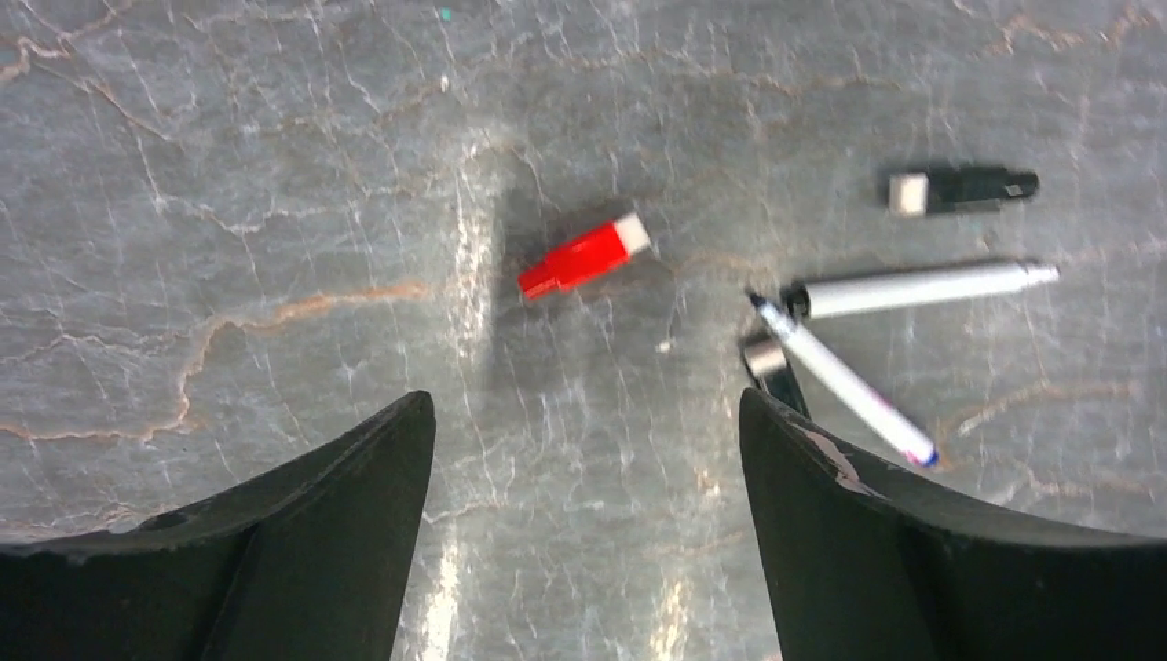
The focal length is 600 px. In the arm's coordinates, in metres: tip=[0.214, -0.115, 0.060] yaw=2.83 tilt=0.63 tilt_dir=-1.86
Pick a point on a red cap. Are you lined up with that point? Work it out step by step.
Red cap: at (602, 251)
Spot straight below the gripper: (588, 350)
Error right in the picture ≈ 0.004 m
Error up in the picture ≈ 0.035 m
Picture right, in the arm's axes = (cos(yaw), sin(yaw)) = (cos(2.83), sin(2.83)) = (-0.952, 0.307)
Picture up, in the arm's axes = (-sin(yaw), cos(yaw)) = (-0.307, -0.952)
Move = error right × picture right + error up × picture up = 0.004 × (-0.952, 0.307) + 0.035 × (-0.307, -0.952) = (-0.015, -0.032) m
Goal = tip + move = (0.214, -0.115) + (-0.015, -0.032) = (0.199, -0.147) m
Distance to move = √((-0.015)² + (-0.032)²) = 0.035 m
Lined up (within 0.02 m)? 0.035 ≥ 0.02, so no
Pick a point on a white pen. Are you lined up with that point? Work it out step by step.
White pen: at (829, 368)
Spot straight below the gripper: (588, 350)
Error right in the picture ≈ 0.078 m
Error up in the picture ≈ -0.004 m
Picture right, in the arm's axes = (cos(yaw), sin(yaw)) = (cos(2.83), sin(2.83)) = (-0.952, 0.307)
Picture up, in the arm's axes = (-sin(yaw), cos(yaw)) = (-0.307, -0.952)
Move = error right × picture right + error up × picture up = 0.078 × (-0.952, 0.307) + (-0.004) × (-0.307, -0.952) = (-0.073, 0.028) m
Goal = tip + move = (0.214, -0.115) + (-0.073, 0.028) = (0.141, -0.087) m
Distance to move = √((-0.073)² + 0.028²) = 0.078 m
Lined up (within 0.02 m)? 0.078 ≥ 0.02, so no
